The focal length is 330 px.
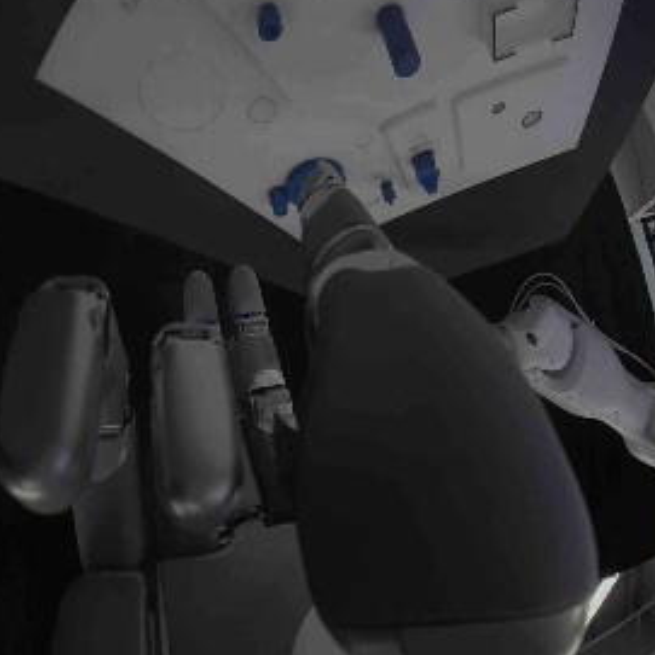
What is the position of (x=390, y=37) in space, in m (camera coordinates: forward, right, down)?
(0.154, 0.036, -0.131)

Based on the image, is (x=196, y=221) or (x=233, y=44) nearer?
(x=233, y=44)

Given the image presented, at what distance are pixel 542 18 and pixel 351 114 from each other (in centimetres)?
15.6

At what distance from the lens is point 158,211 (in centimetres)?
30.0

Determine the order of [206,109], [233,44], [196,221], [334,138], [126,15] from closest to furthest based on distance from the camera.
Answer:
[126,15], [233,44], [206,109], [334,138], [196,221]

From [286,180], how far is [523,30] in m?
0.228

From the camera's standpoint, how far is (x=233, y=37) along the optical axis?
16.1 centimetres

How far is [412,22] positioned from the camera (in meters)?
0.165

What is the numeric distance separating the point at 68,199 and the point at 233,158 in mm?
160

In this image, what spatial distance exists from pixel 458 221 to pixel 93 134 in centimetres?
46.9

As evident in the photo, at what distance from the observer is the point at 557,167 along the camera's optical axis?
0.369m

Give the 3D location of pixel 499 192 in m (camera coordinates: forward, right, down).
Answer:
(0.407, 0.241, -0.152)

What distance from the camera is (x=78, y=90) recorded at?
15.3 cm

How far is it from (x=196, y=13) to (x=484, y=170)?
331 millimetres

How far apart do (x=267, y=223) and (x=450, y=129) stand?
0.220 m

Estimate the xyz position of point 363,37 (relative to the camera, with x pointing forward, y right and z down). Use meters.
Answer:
(0.171, 0.023, -0.144)

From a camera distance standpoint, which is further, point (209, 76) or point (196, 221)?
point (196, 221)

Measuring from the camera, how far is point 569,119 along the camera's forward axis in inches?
10.84

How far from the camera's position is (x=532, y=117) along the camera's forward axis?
0.856ft

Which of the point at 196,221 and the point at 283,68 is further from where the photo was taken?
the point at 196,221

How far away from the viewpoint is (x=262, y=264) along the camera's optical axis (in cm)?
47.1

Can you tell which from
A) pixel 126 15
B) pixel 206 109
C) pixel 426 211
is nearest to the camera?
pixel 126 15

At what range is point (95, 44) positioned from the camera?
134 millimetres
